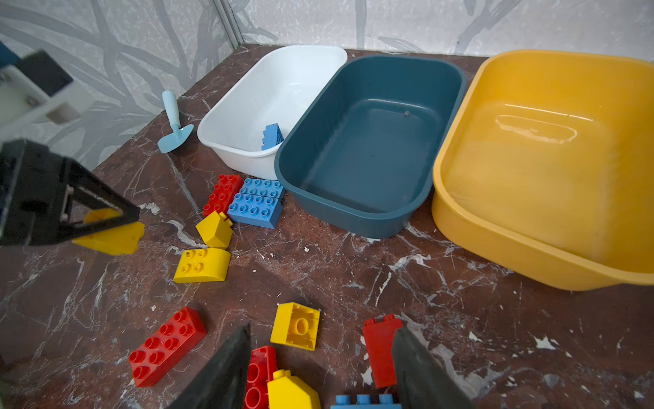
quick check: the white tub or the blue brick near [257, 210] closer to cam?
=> The blue brick
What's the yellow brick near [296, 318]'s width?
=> 4.0 cm
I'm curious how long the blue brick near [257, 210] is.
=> 6.9 cm
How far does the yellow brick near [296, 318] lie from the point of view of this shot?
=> 20.9 cm
